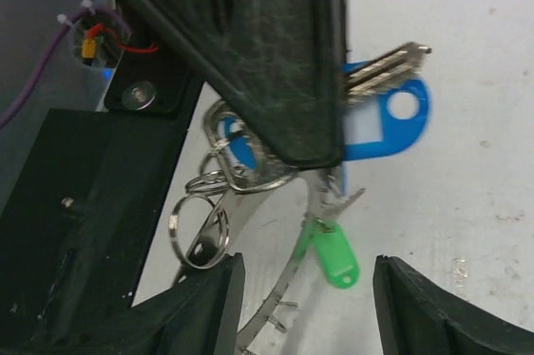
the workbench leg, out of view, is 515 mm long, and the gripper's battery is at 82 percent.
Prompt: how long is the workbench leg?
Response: the workbench leg is 515 mm long.

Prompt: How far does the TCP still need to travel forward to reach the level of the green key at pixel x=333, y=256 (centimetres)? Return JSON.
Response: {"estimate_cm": 7.5}

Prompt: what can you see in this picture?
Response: there are black gripper parts, a silver key, metal rings, blue and green plastic pieces, some wires and a pale surface.

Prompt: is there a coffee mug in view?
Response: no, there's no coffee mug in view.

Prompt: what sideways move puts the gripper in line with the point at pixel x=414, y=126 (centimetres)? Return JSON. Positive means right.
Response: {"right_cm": 2.5}

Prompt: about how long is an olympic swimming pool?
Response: 50 metres

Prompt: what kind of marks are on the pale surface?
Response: small specks and scuffs

